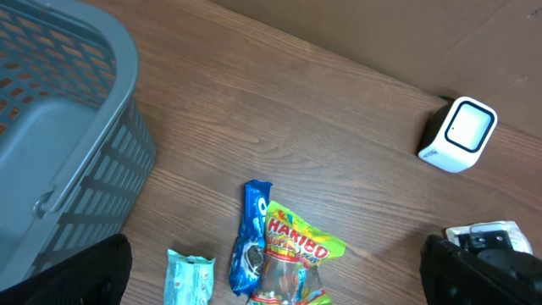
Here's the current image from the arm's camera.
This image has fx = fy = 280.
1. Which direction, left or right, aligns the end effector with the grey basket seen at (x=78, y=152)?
Left
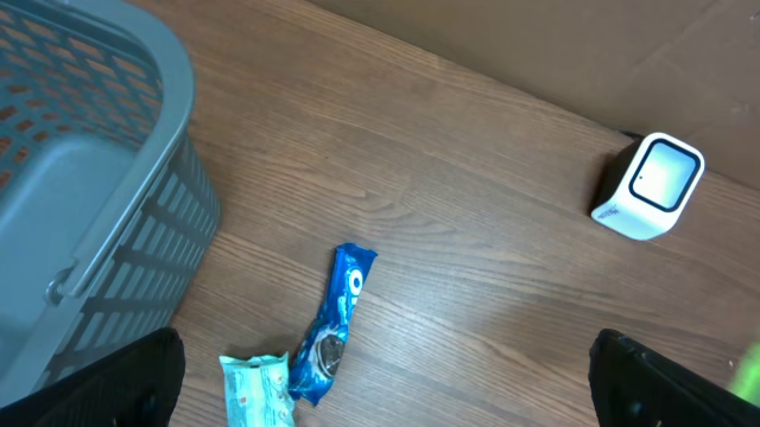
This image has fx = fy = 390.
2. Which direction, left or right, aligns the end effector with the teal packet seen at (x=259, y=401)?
Left
